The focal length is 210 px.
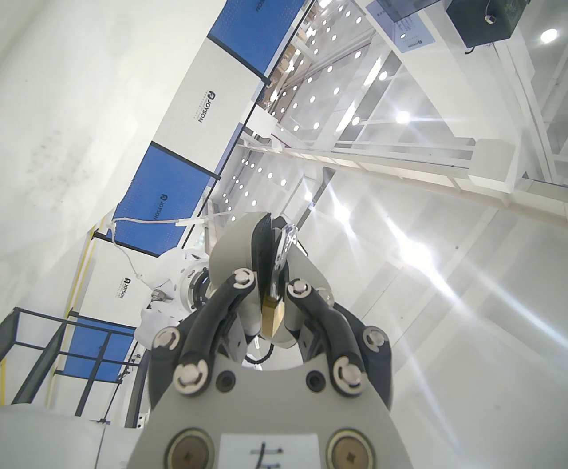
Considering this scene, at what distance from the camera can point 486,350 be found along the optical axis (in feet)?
12.717

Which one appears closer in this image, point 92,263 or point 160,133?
point 160,133

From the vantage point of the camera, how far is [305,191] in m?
9.274

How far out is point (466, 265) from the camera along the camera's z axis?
4611 millimetres

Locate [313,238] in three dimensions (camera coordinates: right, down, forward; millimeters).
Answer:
(1519, 158, 8556)

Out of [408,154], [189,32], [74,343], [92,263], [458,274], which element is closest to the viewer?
[189,32]

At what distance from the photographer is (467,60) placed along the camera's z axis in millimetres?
2514

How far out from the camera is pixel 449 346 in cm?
446.8

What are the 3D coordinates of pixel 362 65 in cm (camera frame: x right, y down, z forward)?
(327.7, -641.8, 770.1)

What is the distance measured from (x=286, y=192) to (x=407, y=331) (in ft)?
22.708

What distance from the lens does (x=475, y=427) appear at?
3.514 m

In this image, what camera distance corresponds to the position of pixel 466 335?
425.8cm

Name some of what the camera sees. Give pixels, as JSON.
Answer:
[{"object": "brass padlock", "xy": [271, 316]}]

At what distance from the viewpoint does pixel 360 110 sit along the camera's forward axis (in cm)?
756.1

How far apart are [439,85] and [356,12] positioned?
9.011m

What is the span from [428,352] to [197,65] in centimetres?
700.4

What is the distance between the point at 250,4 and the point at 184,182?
229.5 cm

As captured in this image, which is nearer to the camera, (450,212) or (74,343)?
(74,343)
